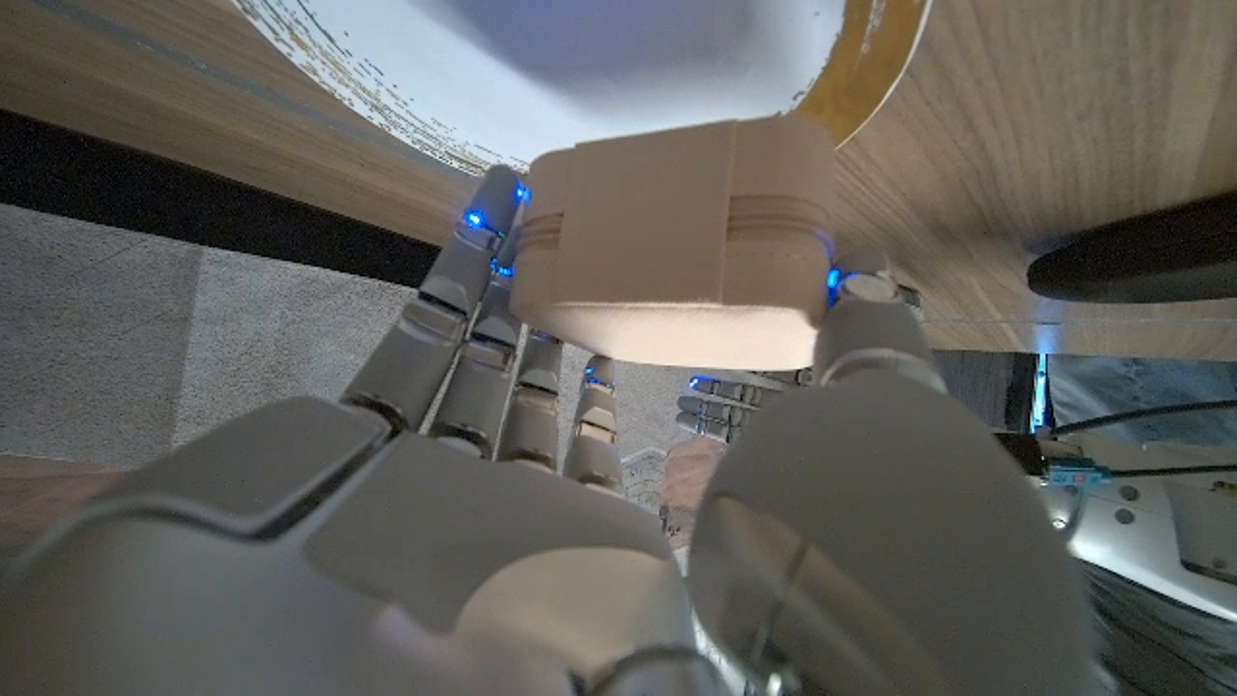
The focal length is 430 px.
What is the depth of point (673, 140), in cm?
11.0
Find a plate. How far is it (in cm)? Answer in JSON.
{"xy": [880, 55], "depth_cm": 15.0}
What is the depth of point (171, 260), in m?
0.386
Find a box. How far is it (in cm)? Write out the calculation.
Pixel: (675, 240)
Edge pixels: (523, 226), (822, 246)
Size in pixels = sqrt((822 - 523)**2 + (246 - 226)**2) = 300 px
True size ~ 8.0 cm
Depth = focal length * true size / size in pixels = 430 * 8.0 / 300 = 11.5 cm
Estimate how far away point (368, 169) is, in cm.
35.0
